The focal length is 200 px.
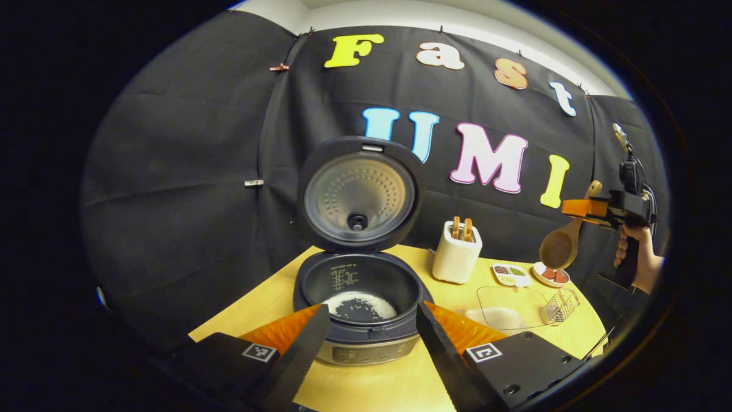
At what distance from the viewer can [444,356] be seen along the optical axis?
6.7cm

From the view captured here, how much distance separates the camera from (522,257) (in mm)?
735

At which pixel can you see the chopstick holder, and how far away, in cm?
(457, 252), 52.2 cm

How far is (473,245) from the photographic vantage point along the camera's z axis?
50.3cm

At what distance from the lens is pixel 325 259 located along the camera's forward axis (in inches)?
14.73

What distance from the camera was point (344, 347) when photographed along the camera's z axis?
0.623ft

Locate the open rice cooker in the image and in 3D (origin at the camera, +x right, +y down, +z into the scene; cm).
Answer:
(358, 286), at (-1.9, 21.0, 42.3)

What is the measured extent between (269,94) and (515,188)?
1320 millimetres

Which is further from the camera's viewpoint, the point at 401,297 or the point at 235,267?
the point at 235,267

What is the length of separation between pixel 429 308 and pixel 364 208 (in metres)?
0.28

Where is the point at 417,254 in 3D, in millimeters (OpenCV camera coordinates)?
(204, 219, 746)

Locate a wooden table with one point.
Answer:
(374, 385)

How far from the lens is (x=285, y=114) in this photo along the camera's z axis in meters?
0.86

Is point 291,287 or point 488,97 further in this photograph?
point 488,97

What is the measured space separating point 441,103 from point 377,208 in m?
0.70

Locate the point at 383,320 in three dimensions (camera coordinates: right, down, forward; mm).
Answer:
(23, 177, 227)

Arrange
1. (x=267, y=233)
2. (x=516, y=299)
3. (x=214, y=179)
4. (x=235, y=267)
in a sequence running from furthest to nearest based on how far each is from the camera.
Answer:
(x=267, y=233), (x=235, y=267), (x=214, y=179), (x=516, y=299)

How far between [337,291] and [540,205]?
97.2cm

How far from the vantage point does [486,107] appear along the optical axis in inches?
26.55

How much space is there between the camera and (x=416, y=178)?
0.33 m
